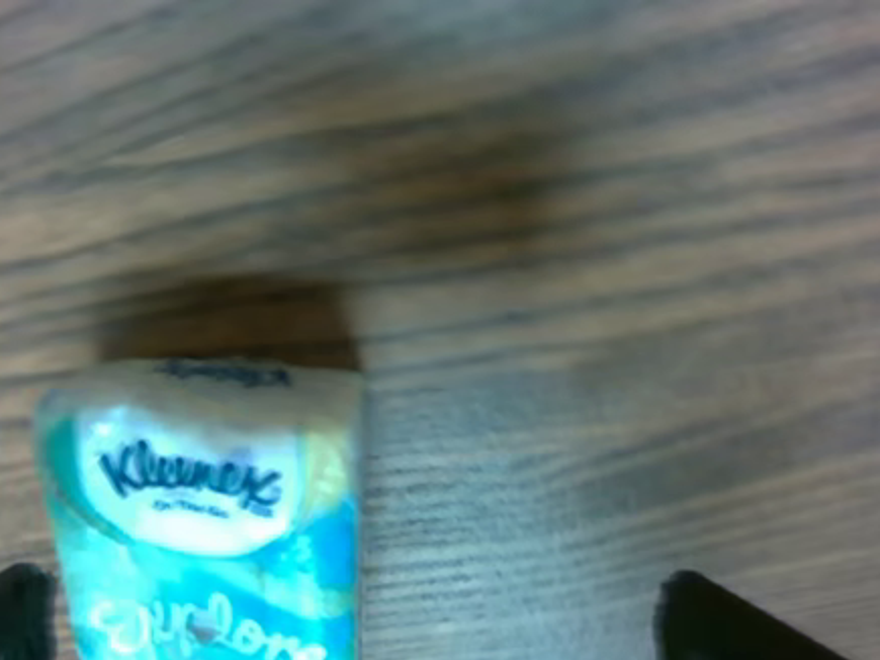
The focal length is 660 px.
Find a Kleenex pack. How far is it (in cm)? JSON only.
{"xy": [205, 567], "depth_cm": 10.8}
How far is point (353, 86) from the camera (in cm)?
10.6
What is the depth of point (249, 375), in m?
0.11
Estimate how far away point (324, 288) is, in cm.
11.8
